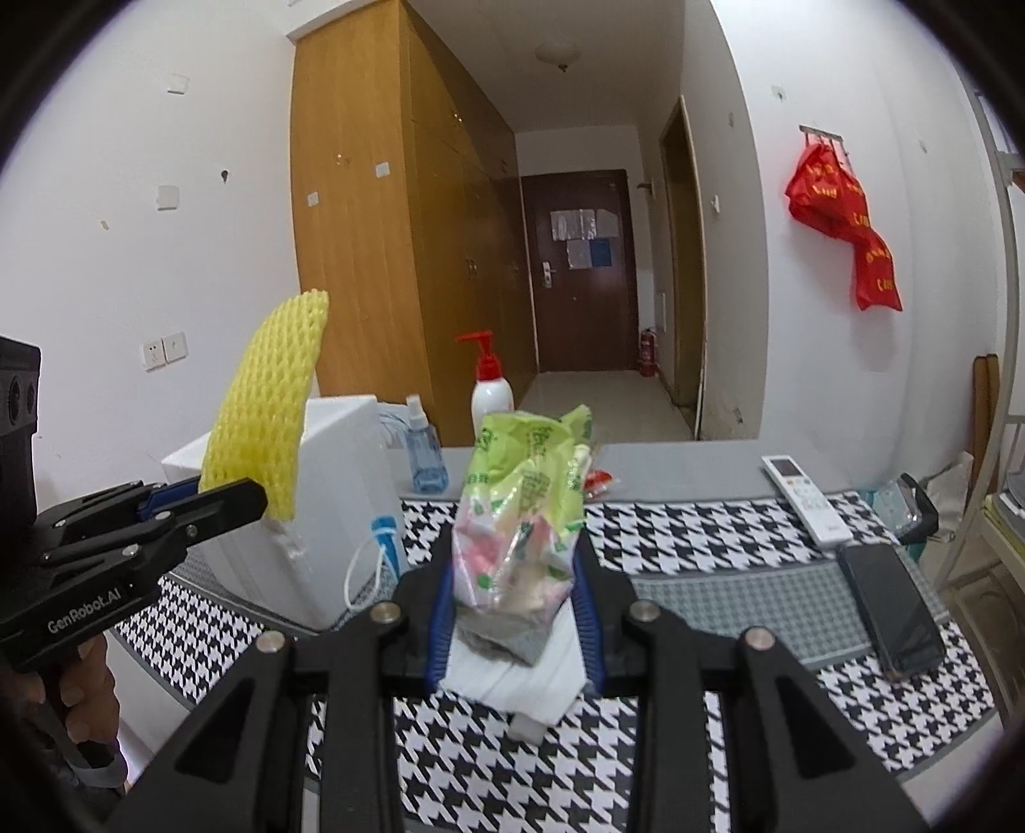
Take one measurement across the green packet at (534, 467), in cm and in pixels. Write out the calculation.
True size ≈ 3.8 cm
Endpoints: (471, 460), (586, 473)
Size in pixels = √((586 - 471)² + (473 - 460)²) = 116 px
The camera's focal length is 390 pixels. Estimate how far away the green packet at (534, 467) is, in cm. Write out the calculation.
Distance = focal length × true size / size in pixels = 390 × 3.8 / 116 = 12.8 cm
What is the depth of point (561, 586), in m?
0.102
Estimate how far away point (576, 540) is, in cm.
11.1
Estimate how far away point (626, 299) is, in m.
3.539
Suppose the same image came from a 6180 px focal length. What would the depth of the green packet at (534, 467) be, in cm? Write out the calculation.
Distance = focal length × true size / size in pixels = 6180 × 3.8 / 116 = 202.4 cm
